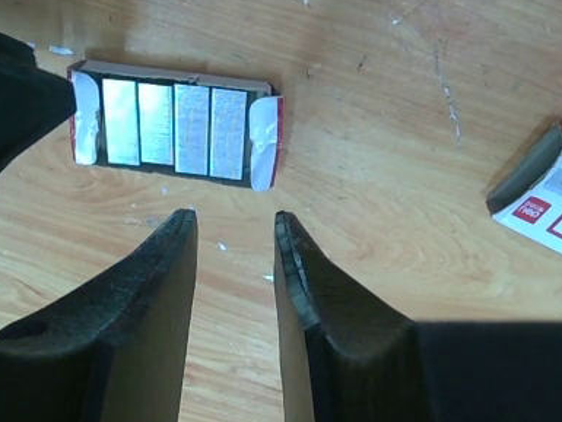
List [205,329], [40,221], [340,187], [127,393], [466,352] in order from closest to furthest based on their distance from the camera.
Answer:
1. [466,352]
2. [127,393]
3. [340,187]
4. [40,221]
5. [205,329]

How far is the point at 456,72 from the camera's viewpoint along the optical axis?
188 mm

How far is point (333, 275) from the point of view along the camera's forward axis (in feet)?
0.335

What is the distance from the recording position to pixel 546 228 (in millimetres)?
207

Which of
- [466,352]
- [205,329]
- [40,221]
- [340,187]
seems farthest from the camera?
[205,329]

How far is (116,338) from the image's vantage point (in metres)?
0.072

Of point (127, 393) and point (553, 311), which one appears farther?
point (553, 311)

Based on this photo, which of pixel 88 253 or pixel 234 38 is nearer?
pixel 234 38

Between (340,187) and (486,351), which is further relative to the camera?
(340,187)

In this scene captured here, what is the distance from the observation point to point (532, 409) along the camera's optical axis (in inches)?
1.28

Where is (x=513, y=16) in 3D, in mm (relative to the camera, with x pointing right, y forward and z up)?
(73, 176, 61)

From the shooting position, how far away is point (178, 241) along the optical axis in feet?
0.391

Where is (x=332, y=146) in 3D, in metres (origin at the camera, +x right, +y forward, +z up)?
(0.019, 0.208, 0.024)

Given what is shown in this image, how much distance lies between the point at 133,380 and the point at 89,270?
191mm

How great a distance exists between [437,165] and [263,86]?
0.070 m

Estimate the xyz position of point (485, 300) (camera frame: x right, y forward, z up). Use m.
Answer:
(0.085, 0.246, -0.037)

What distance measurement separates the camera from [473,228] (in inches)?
8.84

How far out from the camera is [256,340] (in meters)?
0.272

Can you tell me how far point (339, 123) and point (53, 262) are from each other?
144 mm

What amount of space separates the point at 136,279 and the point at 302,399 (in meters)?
0.042

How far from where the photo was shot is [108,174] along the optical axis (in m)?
0.223

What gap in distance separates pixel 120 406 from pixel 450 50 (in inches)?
6.14
